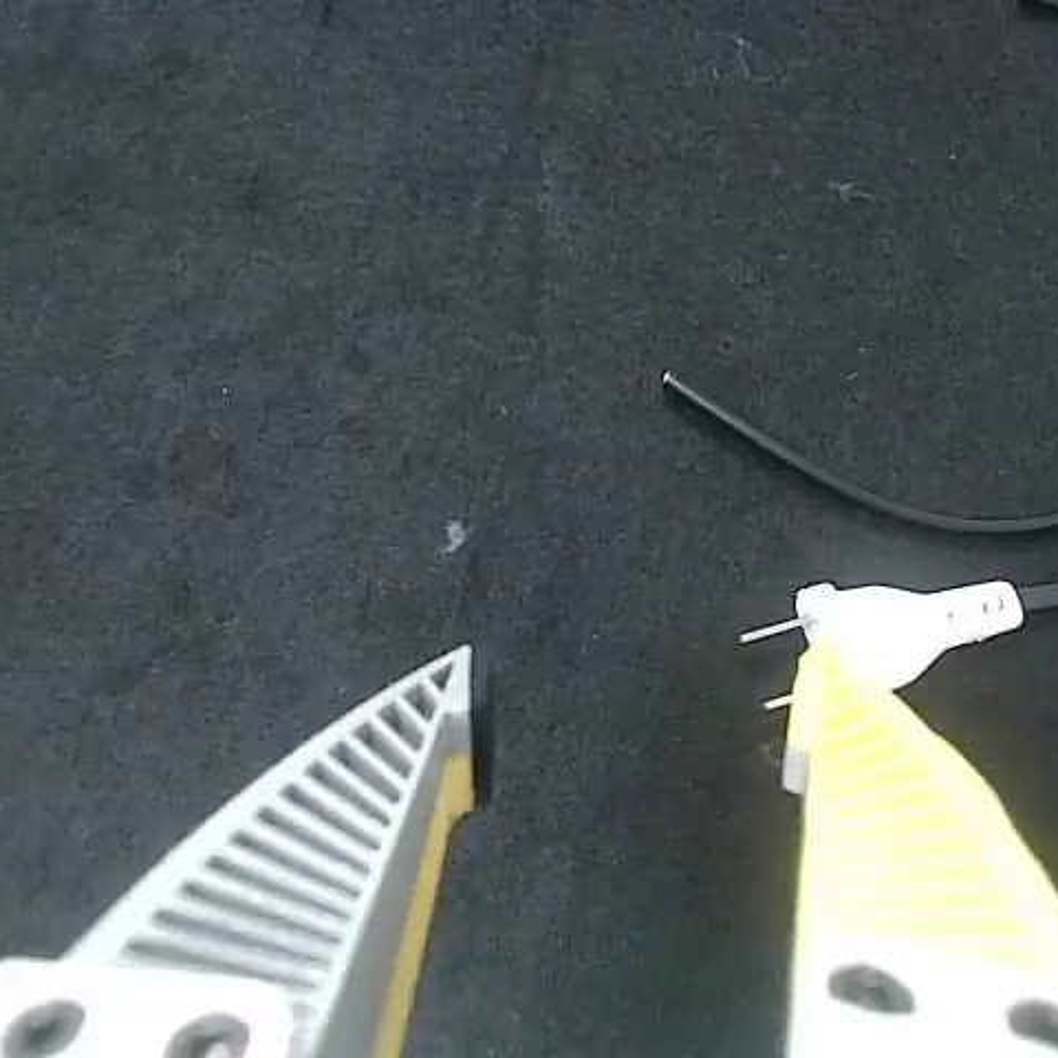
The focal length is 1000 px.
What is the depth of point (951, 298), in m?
0.209
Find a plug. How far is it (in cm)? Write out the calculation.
Location: (889, 622)
Edge pixels: (909, 591), (911, 682)
Span in the image = sqrt((911 - 909)**2 + (682 - 591)**2) = 91 px
Physical span ~ 1.6 cm
Distance from the camera = focal length * physical span / span in the image = 1000 * 1.6 / 91 = 17.6 cm
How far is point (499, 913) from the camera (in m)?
0.175
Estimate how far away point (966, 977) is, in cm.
7.5
